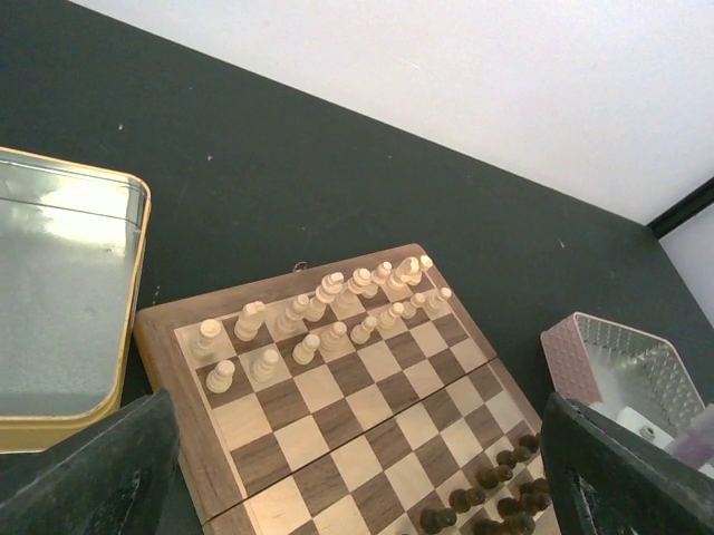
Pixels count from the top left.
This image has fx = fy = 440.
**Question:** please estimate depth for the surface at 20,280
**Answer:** Around 301 millimetres.

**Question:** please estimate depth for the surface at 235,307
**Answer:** Around 333 millimetres.

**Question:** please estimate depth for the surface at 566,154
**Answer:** Around 747 millimetres.

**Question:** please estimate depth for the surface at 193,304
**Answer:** Around 319 millimetres.

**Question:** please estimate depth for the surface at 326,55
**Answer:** Around 591 millimetres.

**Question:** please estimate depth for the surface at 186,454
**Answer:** Around 260 millimetres.

